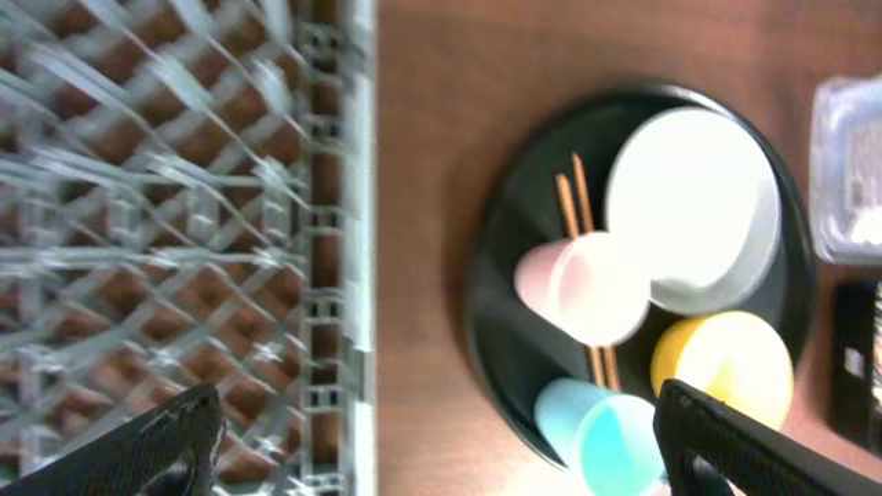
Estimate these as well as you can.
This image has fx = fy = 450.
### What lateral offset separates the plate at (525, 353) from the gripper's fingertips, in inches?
right 2.9

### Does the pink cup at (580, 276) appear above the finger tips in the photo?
yes

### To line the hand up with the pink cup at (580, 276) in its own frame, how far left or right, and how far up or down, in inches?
right 3.8, then down 3.2

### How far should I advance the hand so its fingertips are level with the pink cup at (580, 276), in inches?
7.9

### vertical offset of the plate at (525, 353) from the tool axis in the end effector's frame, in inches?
down 7.1

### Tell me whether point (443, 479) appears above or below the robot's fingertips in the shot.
below

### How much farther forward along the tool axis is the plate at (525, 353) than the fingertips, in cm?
23.9

